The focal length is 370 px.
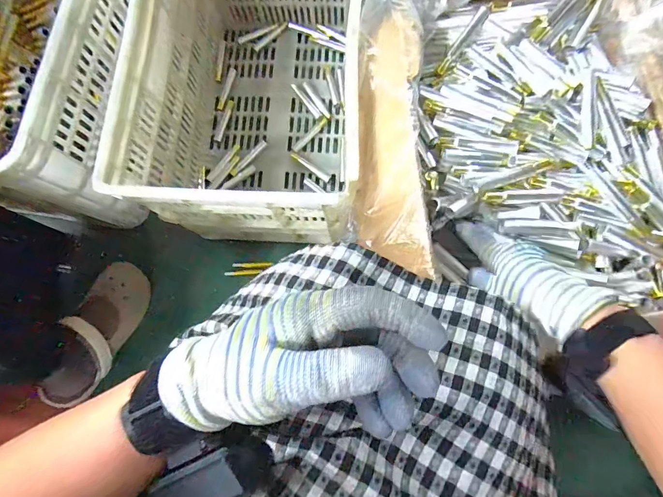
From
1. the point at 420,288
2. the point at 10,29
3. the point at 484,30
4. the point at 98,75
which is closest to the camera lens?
the point at 420,288

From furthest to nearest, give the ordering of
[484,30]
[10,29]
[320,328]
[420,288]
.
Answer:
1. [10,29]
2. [484,30]
3. [420,288]
4. [320,328]

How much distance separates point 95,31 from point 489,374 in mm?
630

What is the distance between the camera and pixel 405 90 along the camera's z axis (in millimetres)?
406

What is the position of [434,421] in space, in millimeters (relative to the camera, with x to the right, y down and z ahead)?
(72, 121, 259)

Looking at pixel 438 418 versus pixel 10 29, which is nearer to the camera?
pixel 438 418

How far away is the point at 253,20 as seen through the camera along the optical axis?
28.17 inches

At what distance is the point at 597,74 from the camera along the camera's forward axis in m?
0.426

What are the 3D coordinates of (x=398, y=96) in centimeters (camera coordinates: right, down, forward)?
(7.5, -16.8, 41.1)

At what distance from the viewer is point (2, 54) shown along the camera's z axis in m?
0.649

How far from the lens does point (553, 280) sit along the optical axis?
0.320 m

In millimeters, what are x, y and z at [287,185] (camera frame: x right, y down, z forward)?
(-82, -116, 681)

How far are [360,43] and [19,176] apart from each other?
43.8 centimetres

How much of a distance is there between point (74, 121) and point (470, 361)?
0.565 m

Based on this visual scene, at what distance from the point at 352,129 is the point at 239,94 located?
1.218 feet

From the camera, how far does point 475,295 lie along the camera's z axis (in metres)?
0.291

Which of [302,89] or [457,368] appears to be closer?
[457,368]

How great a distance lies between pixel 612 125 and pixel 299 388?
1.500 ft

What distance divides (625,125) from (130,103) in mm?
588

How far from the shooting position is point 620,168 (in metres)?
0.419

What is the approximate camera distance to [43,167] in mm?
465

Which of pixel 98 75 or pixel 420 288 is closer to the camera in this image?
pixel 420 288

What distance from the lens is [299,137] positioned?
69.4 cm
